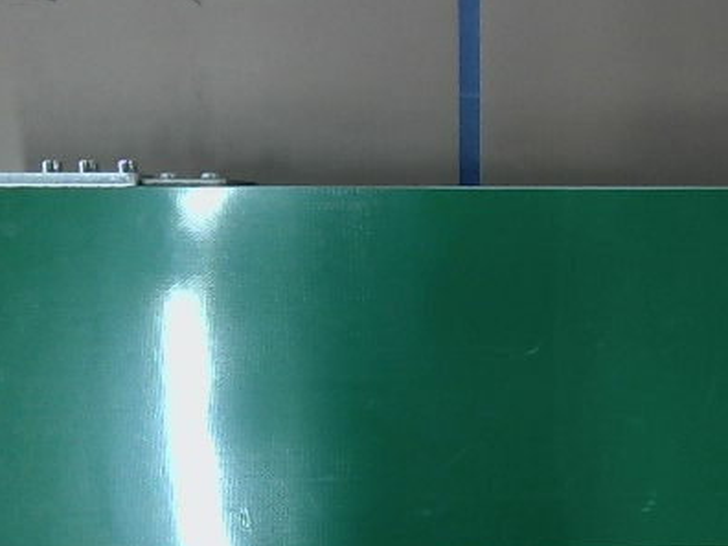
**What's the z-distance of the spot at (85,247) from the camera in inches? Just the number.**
13.5

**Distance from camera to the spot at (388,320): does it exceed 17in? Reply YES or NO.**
NO

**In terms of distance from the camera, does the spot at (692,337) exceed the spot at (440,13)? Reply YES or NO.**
NO

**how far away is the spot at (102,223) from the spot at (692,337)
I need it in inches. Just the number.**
9.4

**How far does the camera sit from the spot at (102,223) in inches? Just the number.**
13.5

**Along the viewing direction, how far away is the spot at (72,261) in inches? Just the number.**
13.5

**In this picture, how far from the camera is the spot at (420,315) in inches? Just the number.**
13.4

